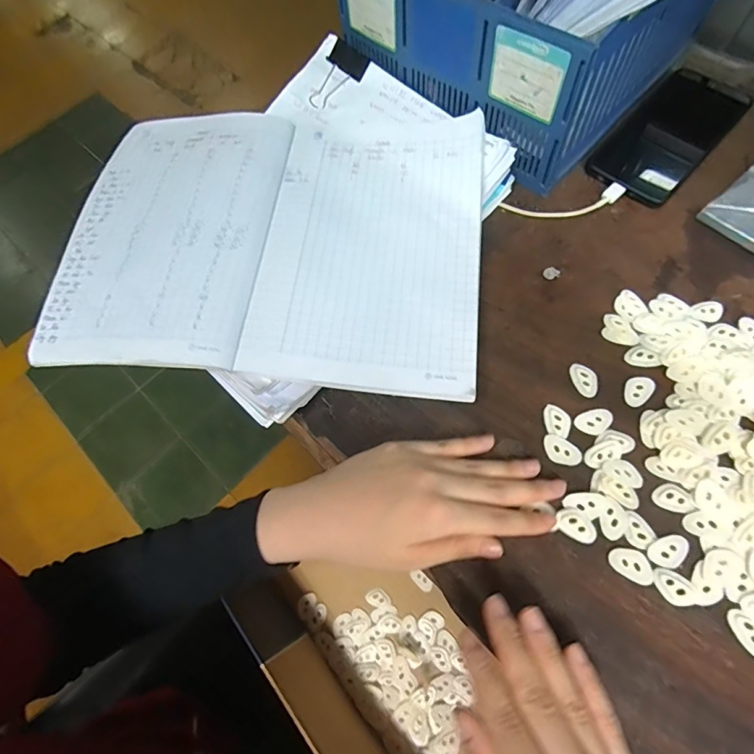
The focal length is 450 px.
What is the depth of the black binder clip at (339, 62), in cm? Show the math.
Endpoints: (354, 48), (315, 107)
Actual size ≈ 6.7 cm
Size in the image = √((354 − 315)² + (107 − 48)²) = 71 px
Depth = focal length × actual size / size in the image = 450 × 6.7 / 71 = 42.5 cm
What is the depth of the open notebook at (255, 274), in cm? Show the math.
Endpoints: (59, 262), (480, 274)
Actual size ≈ 34.4 cm
Size in the image = √((480 − 59)² + (274 − 262)²) = 421 px
Depth = focal length × actual size / size in the image = 450 × 34.4 / 421 = 36.8 cm
